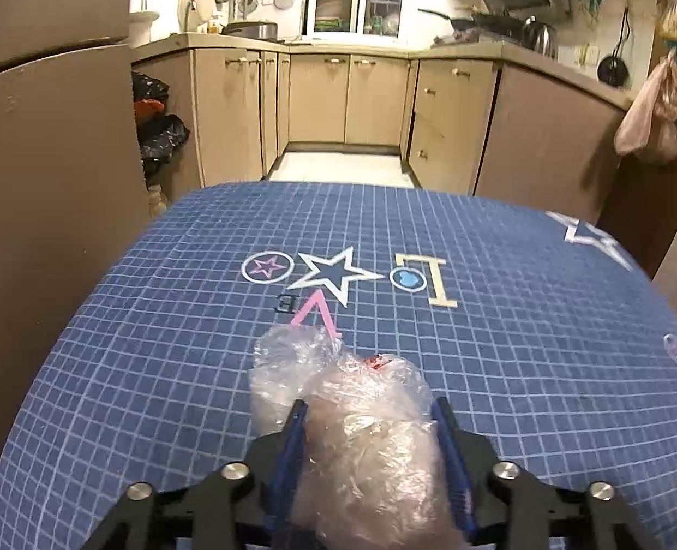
Distance between pixel x=489, y=253 and pixel x=277, y=174 please
[A] 670.9 in [B] 151.3 in [C] 318.7 in [D] 71.9 in
[D] 71.9 in
Is it more than 5 in from the camera to pixel x=489, y=253?
[A] No [B] Yes
[B] Yes
Which is further off, the table seen at x=534, y=329 or the crumpled plastic bag seen at x=370, y=466?
[A] the crumpled plastic bag [B] the table
[B] the table
